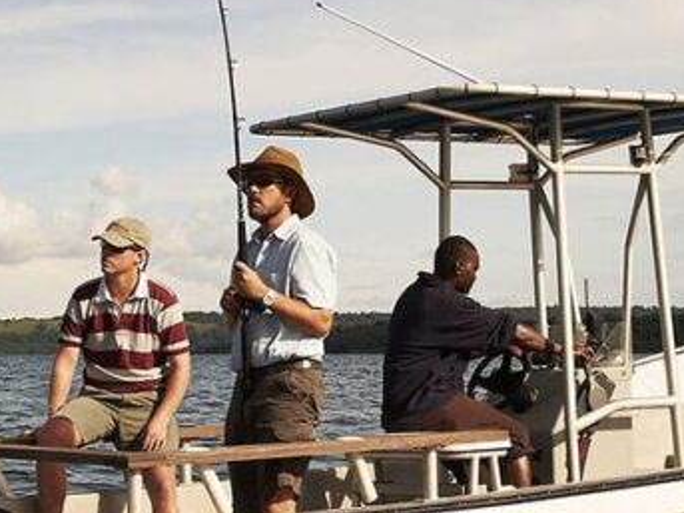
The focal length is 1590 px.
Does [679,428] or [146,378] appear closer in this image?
[146,378]

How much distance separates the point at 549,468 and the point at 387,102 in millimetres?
2711

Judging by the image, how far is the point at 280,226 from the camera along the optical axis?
8304mm

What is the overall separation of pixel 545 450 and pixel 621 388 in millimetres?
1740

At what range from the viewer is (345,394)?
40031mm

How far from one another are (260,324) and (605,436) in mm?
3150

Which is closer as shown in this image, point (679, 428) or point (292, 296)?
point (292, 296)

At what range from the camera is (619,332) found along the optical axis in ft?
38.9

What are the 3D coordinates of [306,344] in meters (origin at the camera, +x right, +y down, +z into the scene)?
(-0.19, 0.46, 8.31)

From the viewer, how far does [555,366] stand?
1040cm

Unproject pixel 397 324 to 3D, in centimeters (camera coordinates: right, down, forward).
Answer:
(33, 40, 945)

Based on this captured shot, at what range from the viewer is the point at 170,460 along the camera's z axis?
24.7 feet

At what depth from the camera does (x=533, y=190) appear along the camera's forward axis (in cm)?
1094

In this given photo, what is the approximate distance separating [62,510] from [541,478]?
11.0 feet

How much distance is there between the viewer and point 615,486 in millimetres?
9434

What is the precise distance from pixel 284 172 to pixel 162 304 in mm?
1027

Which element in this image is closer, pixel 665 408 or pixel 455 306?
pixel 455 306

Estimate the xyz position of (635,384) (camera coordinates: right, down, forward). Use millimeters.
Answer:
(2335, 1021, 12755)

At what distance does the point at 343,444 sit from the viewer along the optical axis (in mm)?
8308

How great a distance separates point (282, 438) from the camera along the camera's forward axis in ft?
27.2

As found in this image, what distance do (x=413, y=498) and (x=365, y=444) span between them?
182 cm
